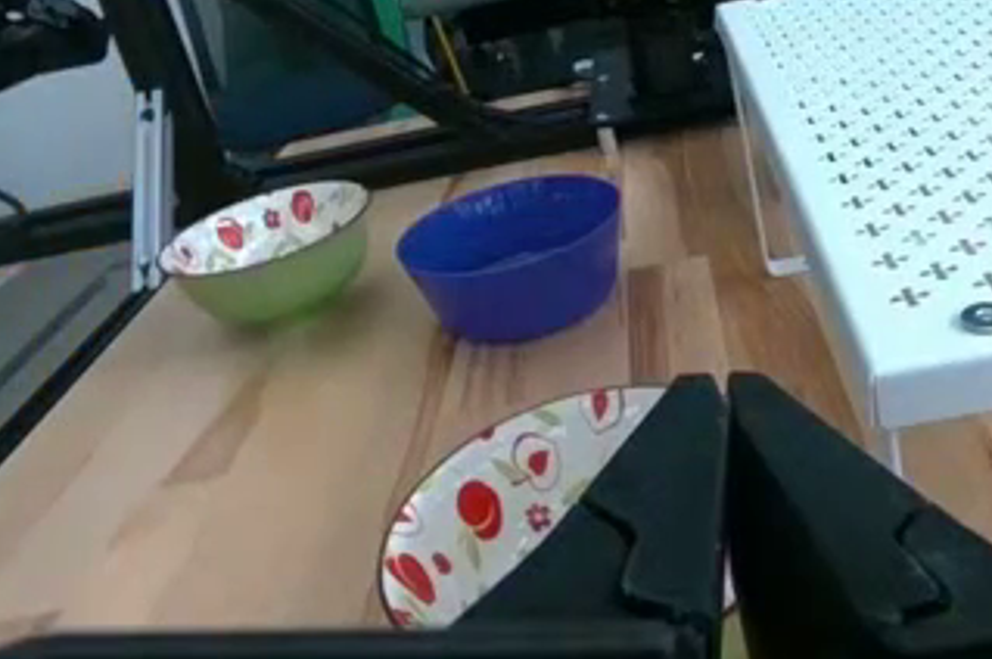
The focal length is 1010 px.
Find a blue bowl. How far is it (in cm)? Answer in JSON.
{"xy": [496, 290], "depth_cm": 48.0}
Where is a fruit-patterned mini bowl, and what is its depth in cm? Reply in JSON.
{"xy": [480, 514], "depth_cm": 31.8}
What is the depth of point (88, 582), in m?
0.395
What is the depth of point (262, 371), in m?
0.532
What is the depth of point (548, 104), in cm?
80.1
